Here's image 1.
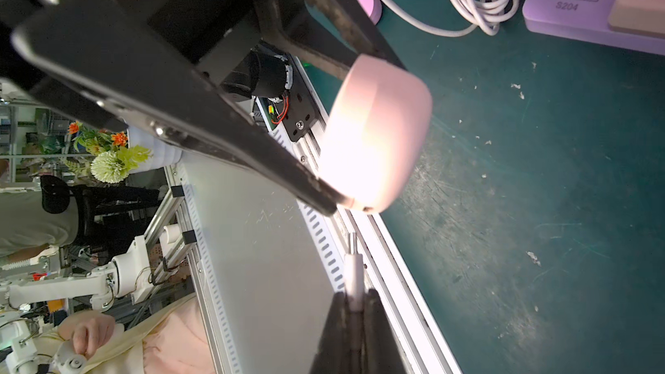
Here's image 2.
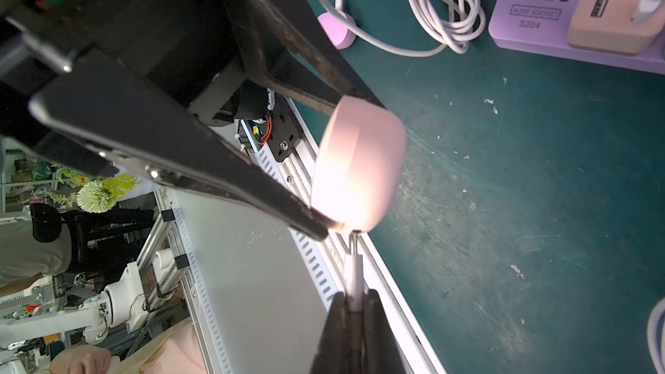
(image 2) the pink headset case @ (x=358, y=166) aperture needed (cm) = 2.7
